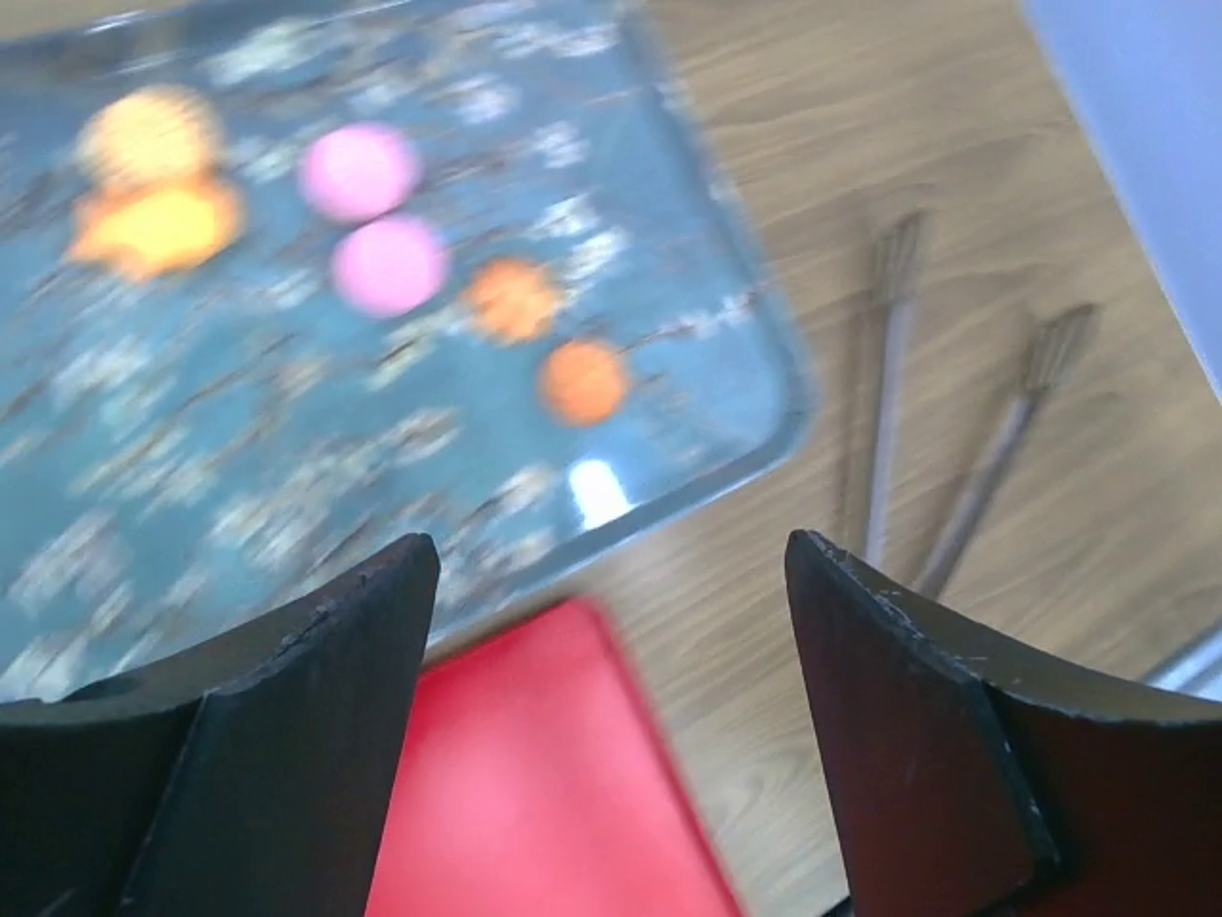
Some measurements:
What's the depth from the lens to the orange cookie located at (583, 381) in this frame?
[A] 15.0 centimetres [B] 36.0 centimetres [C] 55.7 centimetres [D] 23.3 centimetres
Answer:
B
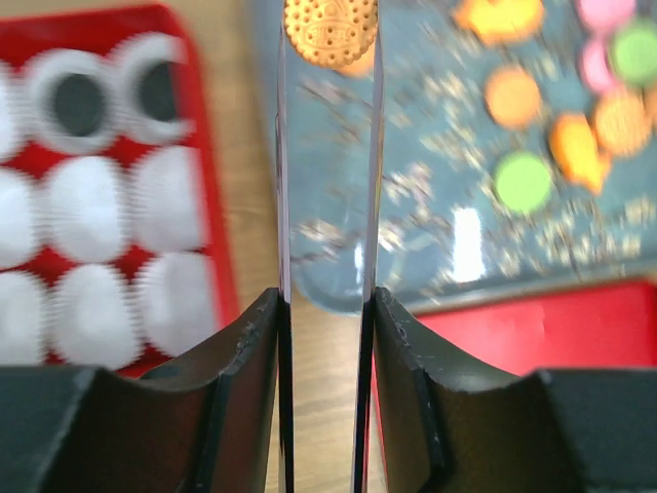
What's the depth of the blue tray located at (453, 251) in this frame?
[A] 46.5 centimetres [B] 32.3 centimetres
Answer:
B
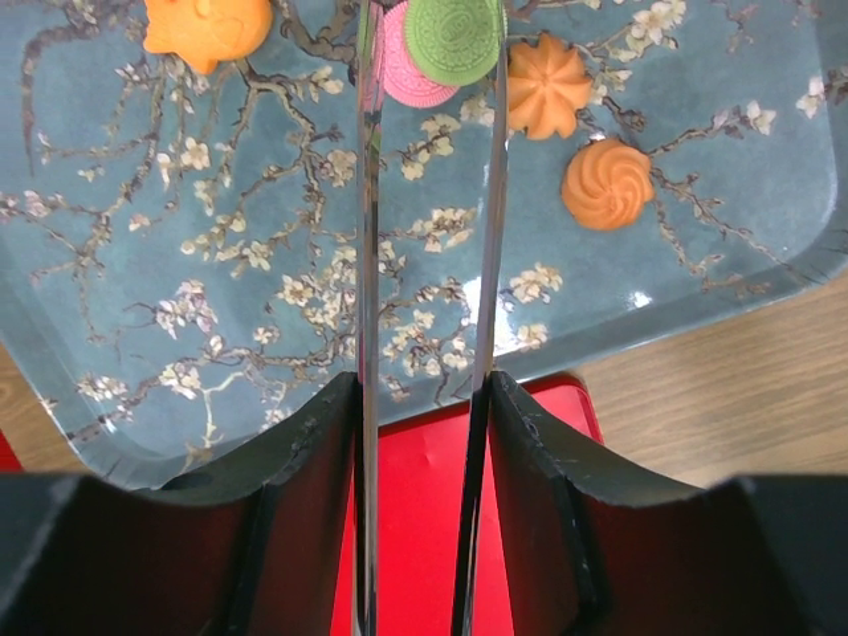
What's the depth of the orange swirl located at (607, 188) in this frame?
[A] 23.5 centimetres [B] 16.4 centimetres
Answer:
A
